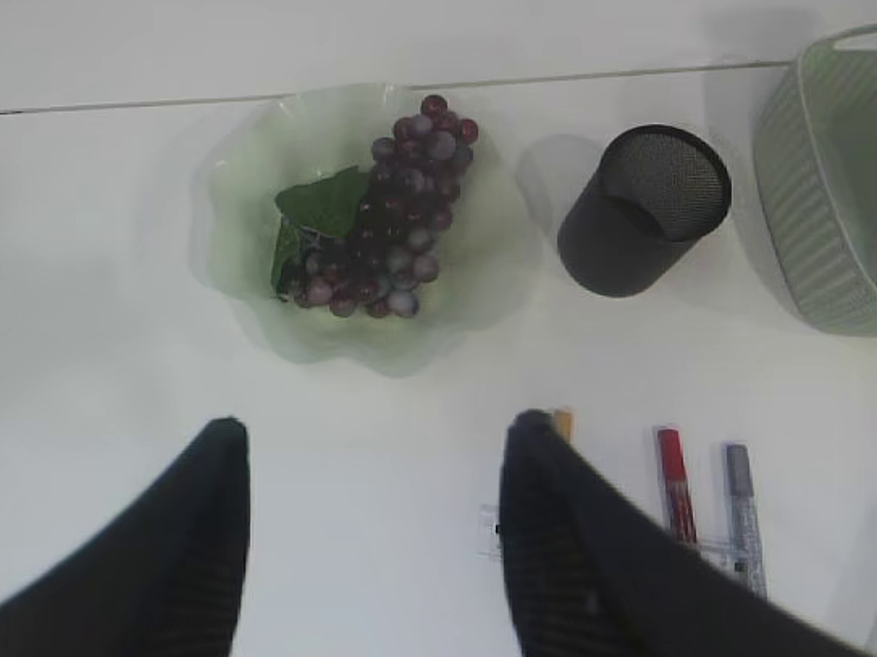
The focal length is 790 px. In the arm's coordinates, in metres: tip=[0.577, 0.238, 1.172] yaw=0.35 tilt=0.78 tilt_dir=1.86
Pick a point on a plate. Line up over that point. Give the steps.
Plate: at (233, 209)
Where the gripper would land: (325, 572)
Gap right in the image ≈ -0.071 m
Gap up in the image ≈ 0.229 m
Image right, in the arm's axes = (cos(yaw), sin(yaw)) = (cos(0.35), sin(0.35)) = (0.939, 0.343)
Image up, in the arm's axes = (-sin(yaw), cos(yaw)) = (-0.343, 0.939)
Move = gap right * image right + gap up * image up = -0.071 * (0.939, 0.343) + 0.229 * (-0.343, 0.939) = (-0.145, 0.191) m
Target = tip + move = (0.577, 0.238) + (-0.145, 0.191) = (0.432, 0.429) m
Length of the move = sqrt((-0.145)^2 + 0.191^2) = 0.240 m
Already lined up (within 0.02 m)? 0.240 >= 0.02, so no
